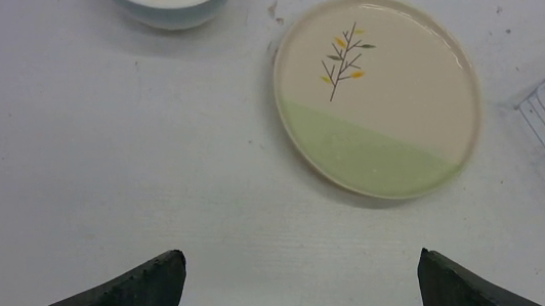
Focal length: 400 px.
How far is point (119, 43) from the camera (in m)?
0.357
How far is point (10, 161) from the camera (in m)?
0.321
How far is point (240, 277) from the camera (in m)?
0.339
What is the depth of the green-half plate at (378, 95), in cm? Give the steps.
Actual size ≈ 20.9 cm
Edges: (318, 5), (434, 187)
Size in pixels = √((434 − 318)² + (187 − 5)²) = 216 px
Depth = focal length × actual size ÷ size in pixels = 400 × 20.9 ÷ 216 = 38.7 cm
